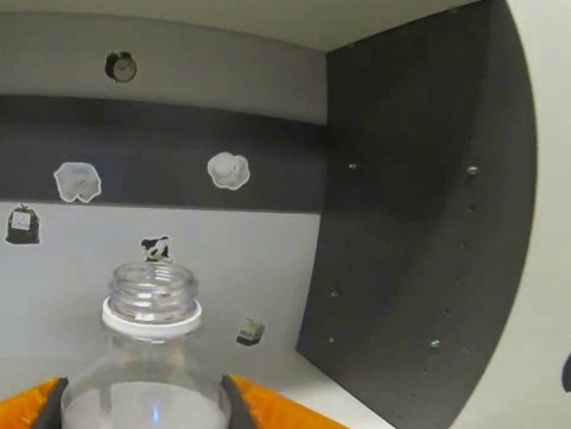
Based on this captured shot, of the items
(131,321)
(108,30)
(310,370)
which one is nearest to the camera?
(131,321)

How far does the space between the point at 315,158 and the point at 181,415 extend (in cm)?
37.6

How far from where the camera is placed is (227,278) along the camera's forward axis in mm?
412

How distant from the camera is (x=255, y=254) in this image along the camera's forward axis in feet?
1.389

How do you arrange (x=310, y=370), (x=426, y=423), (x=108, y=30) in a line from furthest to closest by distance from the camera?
(x=310, y=370)
(x=108, y=30)
(x=426, y=423)

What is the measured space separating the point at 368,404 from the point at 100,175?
0.381m

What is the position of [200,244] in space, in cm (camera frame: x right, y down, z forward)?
(-8.9, 3.5, 38.9)

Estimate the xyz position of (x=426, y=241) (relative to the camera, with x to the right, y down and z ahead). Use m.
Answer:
(0.128, 0.026, 0.321)

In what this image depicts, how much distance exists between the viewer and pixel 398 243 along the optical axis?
1.151ft

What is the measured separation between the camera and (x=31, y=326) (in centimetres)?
31.6

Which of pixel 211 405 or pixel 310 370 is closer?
pixel 211 405

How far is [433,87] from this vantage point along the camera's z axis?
1.015ft

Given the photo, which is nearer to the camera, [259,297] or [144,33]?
[144,33]

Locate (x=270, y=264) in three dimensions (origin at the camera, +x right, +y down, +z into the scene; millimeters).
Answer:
(-16, 64, 434)

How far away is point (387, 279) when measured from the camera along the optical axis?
359 millimetres

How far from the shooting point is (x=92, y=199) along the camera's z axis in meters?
0.329

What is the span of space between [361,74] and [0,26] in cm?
38.5

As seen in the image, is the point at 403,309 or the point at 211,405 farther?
the point at 403,309

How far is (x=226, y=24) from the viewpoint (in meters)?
0.358

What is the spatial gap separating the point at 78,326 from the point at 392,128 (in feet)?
1.293

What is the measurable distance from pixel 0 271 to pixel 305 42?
0.444 meters

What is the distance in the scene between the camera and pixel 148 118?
34.3 cm

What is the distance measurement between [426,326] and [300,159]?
241 millimetres
